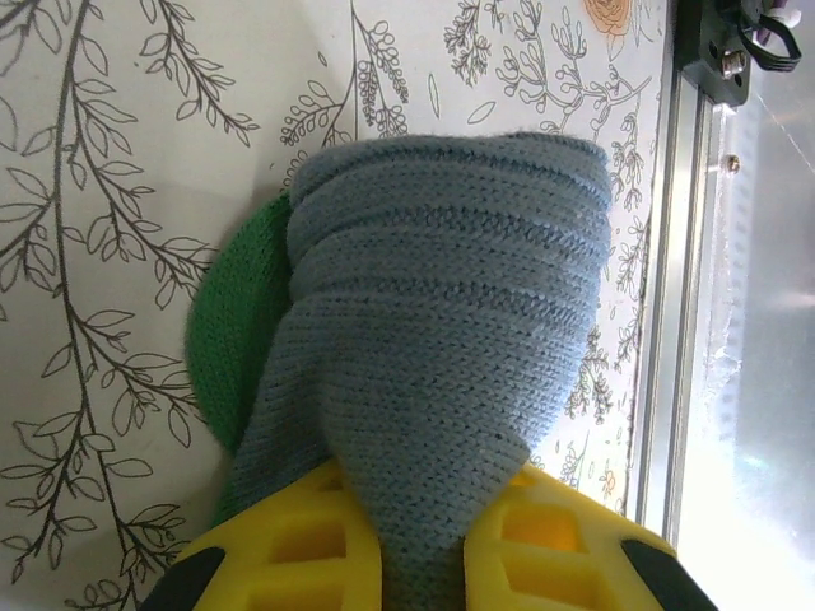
**Question:** With the photo rotated by one half turn, is the metal rail located at column 669, row 318 to the right or left of the grey-blue striped sock located at column 433, row 318?
**Answer:** left

**Question:** Pushing the metal rail located at column 669, row 318 rightward: does that bring it nearer the image centre?
**Answer:** no

**Question:** A rangefinder aimed at the metal rail located at column 669, row 318 accidentally measured the grey-blue striped sock located at column 433, row 318 instead. Is the resulting reading for the metal rail located at column 669, row 318 too low or too high?
**Answer:** too low

